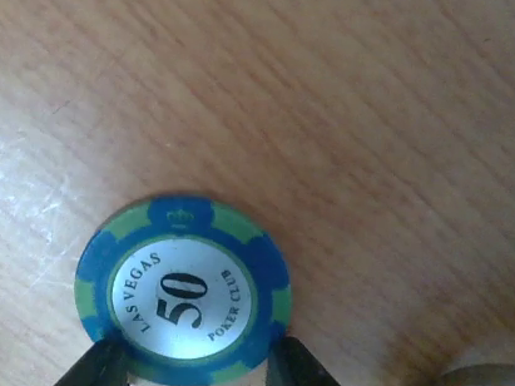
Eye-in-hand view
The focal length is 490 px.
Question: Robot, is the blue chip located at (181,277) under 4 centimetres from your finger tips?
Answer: yes

